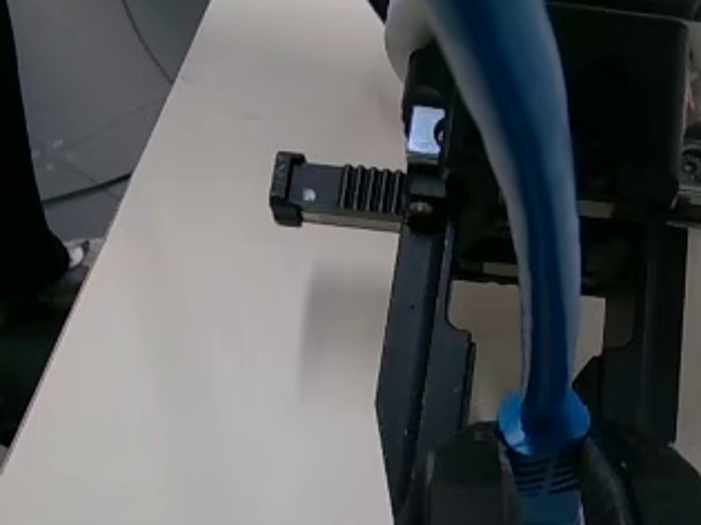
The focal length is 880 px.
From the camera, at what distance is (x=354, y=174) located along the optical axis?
0.162 meters

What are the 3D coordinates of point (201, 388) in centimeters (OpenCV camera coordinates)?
(-3.0, 2.5, 17.8)

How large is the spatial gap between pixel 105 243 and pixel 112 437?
0.164ft

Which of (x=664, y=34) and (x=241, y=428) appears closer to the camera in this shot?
(x=664, y=34)

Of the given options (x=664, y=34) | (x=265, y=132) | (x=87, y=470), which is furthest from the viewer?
(x=265, y=132)

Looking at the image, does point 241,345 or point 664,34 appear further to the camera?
point 241,345

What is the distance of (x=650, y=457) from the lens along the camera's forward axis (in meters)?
0.077

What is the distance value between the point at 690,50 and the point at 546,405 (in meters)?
0.071

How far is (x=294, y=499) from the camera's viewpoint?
15.9 centimetres

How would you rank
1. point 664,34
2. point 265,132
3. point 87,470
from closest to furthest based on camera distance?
point 664,34 → point 87,470 → point 265,132

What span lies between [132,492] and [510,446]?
0.097 meters

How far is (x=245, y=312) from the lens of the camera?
19.1cm

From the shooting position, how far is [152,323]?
0.190 m

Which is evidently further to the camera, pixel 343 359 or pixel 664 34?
pixel 343 359

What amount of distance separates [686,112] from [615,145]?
18mm

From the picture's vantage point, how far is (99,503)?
162 millimetres

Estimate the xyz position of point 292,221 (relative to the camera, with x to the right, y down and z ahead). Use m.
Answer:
(-0.011, -0.007, 0.170)

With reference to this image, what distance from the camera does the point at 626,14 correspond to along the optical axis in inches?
4.56

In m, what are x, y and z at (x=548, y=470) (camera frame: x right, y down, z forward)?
(0.021, 0.022, 0.091)

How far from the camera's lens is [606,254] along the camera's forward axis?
132 mm

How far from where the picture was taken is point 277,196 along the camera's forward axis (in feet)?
0.532

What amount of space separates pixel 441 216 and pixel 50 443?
0.088m

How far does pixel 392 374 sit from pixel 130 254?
9.5 centimetres
